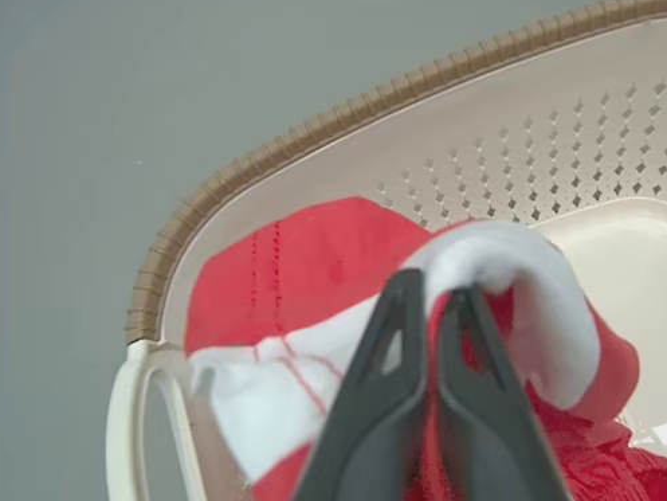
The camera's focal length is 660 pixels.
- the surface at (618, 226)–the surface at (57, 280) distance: 0.38 m
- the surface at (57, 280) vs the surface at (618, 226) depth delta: 0.12 m
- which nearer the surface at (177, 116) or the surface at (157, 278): The surface at (157, 278)
